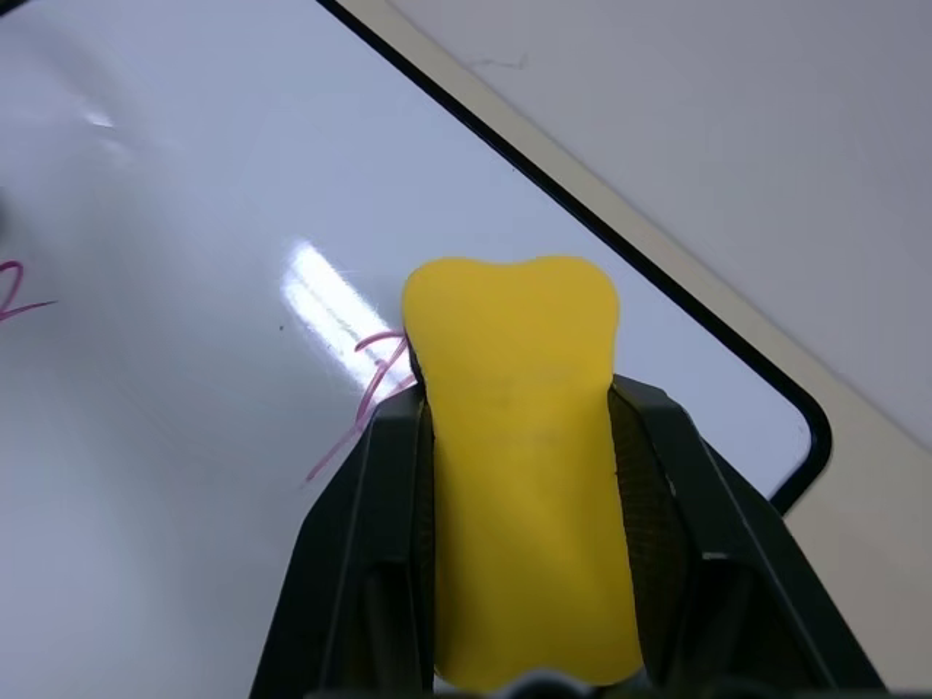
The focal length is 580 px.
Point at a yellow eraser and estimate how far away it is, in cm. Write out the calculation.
Location: (513, 341)
Edges: (508, 265), (534, 667)
Span in pixels = sqrt((534 - 508)^2 + (667 - 265)^2) = 403 px
Real span ≈ 6.5 cm
Depth = focal length * real span / span in pixels = 580 * 6.5 / 403 = 9.4 cm
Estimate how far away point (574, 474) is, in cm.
8.8
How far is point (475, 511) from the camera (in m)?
0.085
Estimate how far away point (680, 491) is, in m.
0.067
